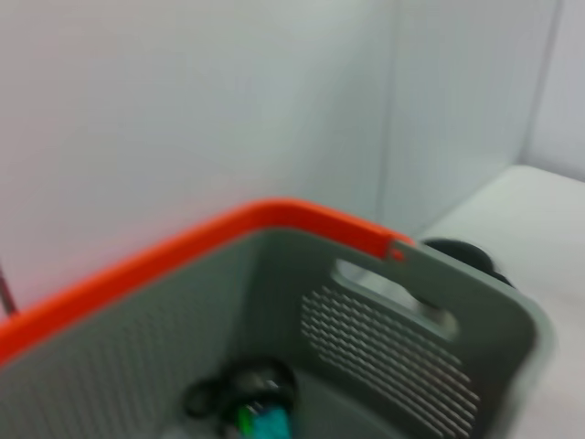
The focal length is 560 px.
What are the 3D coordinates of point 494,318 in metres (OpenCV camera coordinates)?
(0.135, 0.062, 0.362)

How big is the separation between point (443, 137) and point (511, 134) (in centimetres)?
20.4

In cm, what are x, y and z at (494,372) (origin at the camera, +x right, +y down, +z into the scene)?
(13.9, 10.0, 37.7)

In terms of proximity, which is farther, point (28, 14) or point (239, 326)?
point (239, 326)

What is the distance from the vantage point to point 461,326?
38.7cm

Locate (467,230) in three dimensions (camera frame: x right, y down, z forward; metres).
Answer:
(0.240, 0.010, 0.743)

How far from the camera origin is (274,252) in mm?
474

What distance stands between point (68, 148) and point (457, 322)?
28.0 cm

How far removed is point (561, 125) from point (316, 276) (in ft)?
1.87

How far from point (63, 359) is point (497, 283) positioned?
0.29 m

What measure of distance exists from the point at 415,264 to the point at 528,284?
1.035ft

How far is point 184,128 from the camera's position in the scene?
0.40m

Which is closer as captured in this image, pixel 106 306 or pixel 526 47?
pixel 106 306

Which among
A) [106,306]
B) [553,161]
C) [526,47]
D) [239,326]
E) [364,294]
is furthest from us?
[553,161]

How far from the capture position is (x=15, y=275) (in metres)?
0.35

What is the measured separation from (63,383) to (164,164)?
0.549 feet

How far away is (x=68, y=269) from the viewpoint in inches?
14.80

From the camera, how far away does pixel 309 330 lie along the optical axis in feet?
1.66

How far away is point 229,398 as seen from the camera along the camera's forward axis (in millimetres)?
446

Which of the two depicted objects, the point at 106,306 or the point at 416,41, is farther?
the point at 416,41

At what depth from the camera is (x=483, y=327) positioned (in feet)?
1.22

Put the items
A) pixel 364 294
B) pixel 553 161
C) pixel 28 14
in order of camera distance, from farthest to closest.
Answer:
1. pixel 553 161
2. pixel 364 294
3. pixel 28 14

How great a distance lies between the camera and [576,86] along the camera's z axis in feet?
2.64
